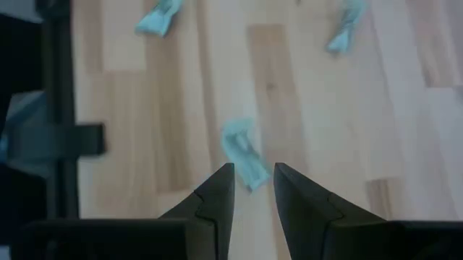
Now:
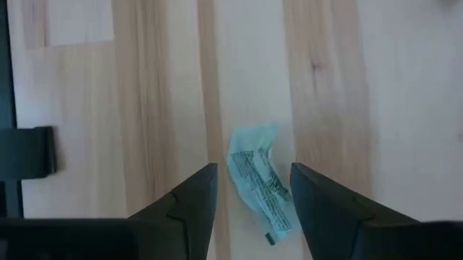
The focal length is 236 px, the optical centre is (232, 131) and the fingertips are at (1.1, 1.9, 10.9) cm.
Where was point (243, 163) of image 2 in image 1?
[232, 141]
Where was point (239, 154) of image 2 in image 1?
[229, 136]
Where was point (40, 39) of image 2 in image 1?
[97, 66]
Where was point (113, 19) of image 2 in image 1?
[146, 56]
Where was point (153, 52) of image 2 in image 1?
[172, 76]
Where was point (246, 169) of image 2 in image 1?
[233, 144]
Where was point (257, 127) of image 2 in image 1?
[238, 120]
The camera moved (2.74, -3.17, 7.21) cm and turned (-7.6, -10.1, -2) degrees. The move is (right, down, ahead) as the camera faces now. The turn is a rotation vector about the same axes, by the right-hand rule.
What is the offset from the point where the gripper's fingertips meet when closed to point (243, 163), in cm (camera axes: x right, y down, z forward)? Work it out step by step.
In image 1: (232, 141)
Lens distortion: small
With the camera's turn undone = (232, 141) rotated by (7.6, 10.1, 2) degrees = (274, 110)
Disparity in y = 110 − 163 = -53 px
Pixels from centre = 110 − 131 = -21 px
Depth = (focal length × move down − pixels from centre × move ahead) / disparity = (236 × (-3.17) − (-21) × 7.21) / (-53) = (-748.12 − (-151.41)) / (-53) = -596.71 / (-53) = 11.3 cm
Right of the camera = (x − centre x) × depth / focal length = (243 − 232) × 11.3 / 236 = 0.5 cm
Down from the camera = (y − centre y) × depth / focal length = (163 − 131) × 11.3 / 236 = 1.5 cm
From the fingertips = (right, down, depth) − fingertips = (0.5, 1.5, 11.3) − (1.1, 1.9, 10.9) = (-0.6, -0.4, 0.4) cm
Would closing now pinch that exact spot? yes
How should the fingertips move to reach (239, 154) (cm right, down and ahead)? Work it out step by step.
In image 1: (229, 136)
Lens distortion: small
With the camera's turn undone = (229, 136) rotated by (7.6, 10.1, 2) degrees = (271, 105)
Disparity in y = 105 − 154 = -49 px
Pixels from centre = 105 − 131 = -26 px
Depth = (focal length × move down − pixels from centre × move ahead) / disparity = (236 × (-3.17) − (-26) × 7.21) / (-49) = (-748.12 − (-187.46)) / (-49) = -560.66 / (-49) = 11.4 cm
Right of the camera = (x − centre x) × depth / focal length = (239 − 232) × 11.4 / 236 = 0.3 cm
Down from the camera = (y − centre y) × depth / focal length = (154 − 131) × 11.4 / 236 = 1.1 cm
From the fingertips = (right, down, depth) − fingertips = (0.3, 1.1, 11.4) − (1.1, 1.9, 10.9) = (-0.8, -0.8, 0.5) cm
Would closing now pinch that exact spot? maybe
